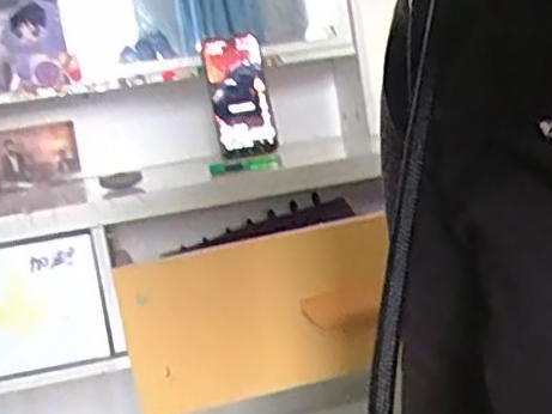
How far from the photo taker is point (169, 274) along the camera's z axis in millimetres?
613

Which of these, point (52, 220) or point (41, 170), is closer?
point (52, 220)

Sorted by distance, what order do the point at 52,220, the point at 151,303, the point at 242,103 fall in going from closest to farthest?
the point at 151,303 → the point at 52,220 → the point at 242,103

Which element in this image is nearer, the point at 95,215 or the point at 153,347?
the point at 153,347

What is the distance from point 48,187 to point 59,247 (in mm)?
356

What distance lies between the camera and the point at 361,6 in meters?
1.040

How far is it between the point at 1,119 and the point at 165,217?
366 millimetres

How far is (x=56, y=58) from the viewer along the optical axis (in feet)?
3.326

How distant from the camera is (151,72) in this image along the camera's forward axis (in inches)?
40.48

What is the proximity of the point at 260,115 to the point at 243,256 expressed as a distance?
420 mm

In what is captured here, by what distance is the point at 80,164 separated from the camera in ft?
3.670

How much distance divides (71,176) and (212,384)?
57.5cm

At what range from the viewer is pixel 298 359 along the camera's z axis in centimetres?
63.6

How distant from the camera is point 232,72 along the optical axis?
1.007 meters

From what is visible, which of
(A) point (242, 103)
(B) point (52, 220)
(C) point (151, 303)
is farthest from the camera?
(A) point (242, 103)

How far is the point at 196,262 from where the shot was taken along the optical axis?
0.615m

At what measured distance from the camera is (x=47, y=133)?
1114 millimetres

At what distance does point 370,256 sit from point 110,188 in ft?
1.166

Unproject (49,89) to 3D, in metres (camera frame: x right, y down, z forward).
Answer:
(-0.287, -0.150, 1.005)

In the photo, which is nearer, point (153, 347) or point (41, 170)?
point (153, 347)

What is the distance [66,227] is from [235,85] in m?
0.327

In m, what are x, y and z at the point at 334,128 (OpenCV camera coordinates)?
(0.086, -0.114, 1.150)

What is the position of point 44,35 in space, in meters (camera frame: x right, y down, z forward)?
(-0.296, -0.220, 1.015)
